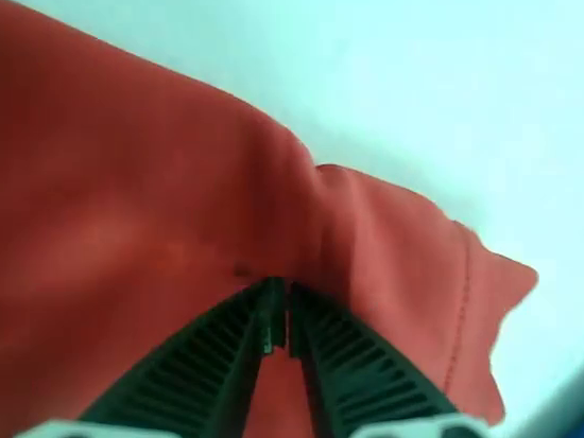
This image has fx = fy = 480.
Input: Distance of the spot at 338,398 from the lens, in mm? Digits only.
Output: 88
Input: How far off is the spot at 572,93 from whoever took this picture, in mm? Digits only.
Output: 134
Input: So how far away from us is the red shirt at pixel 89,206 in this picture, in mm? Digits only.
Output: 135
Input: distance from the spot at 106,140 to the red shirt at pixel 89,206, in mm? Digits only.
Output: 19
